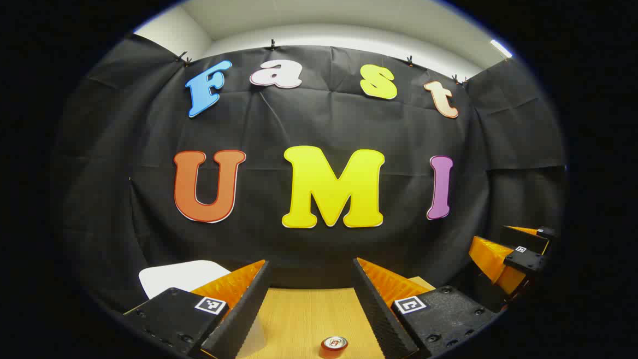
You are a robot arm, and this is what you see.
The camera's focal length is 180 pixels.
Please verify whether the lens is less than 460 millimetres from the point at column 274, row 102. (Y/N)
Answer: N.
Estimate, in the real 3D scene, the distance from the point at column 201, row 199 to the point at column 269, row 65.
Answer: 694 millimetres.
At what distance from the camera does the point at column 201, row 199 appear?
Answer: 501 millimetres.
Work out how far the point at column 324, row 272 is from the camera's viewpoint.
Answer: 535 millimetres.
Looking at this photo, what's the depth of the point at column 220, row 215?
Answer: 503 millimetres.
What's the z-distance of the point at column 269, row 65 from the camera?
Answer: 608 millimetres.
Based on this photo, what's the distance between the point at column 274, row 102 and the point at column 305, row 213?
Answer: 474 millimetres.
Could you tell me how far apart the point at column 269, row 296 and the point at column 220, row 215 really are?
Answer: 380 millimetres.
